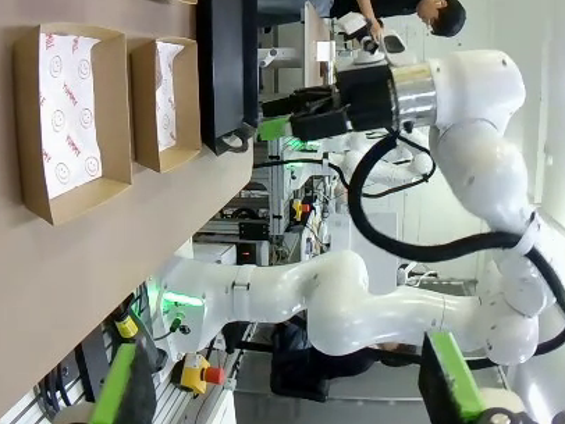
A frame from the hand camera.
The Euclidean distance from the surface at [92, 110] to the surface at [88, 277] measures 153mm.
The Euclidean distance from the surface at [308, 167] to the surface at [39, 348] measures 2440mm.
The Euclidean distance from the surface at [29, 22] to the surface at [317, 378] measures 3458mm.
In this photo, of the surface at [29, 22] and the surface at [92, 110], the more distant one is the surface at [92, 110].
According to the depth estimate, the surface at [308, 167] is 2752mm from the camera.
